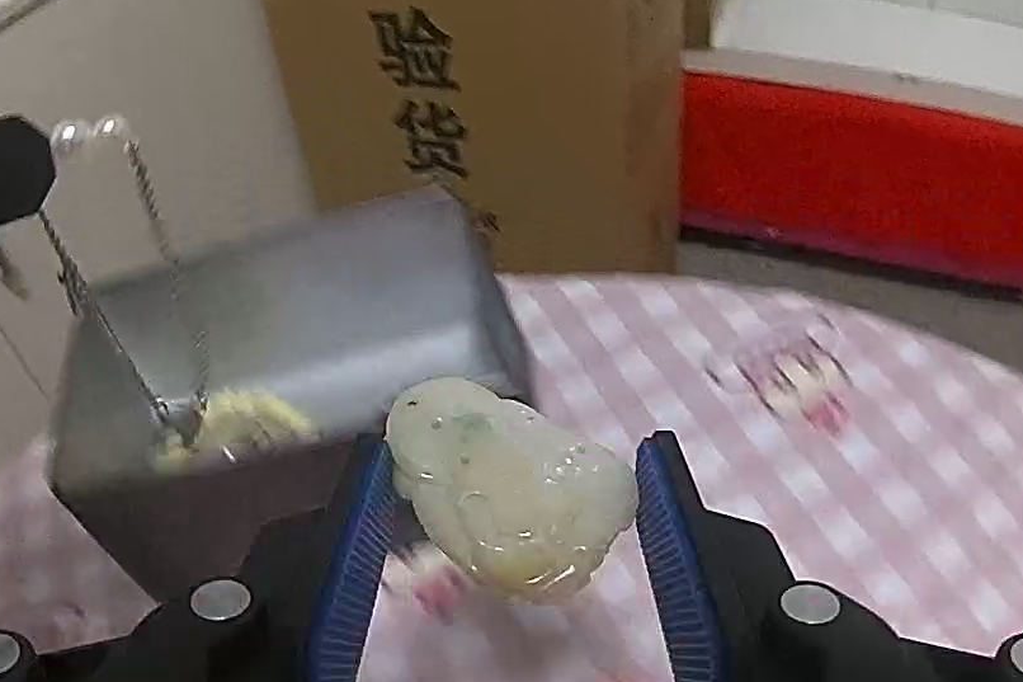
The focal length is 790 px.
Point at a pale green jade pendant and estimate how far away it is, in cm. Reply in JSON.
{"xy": [512, 507], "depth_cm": 11.7}
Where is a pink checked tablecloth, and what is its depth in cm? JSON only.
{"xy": [896, 501], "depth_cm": 23.1}
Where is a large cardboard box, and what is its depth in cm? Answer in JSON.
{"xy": [477, 5], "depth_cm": 79.5}
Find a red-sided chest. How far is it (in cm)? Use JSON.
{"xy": [896, 158], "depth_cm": 108.7}
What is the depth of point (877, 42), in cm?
113.8
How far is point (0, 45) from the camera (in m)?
0.61
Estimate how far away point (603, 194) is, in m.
0.91
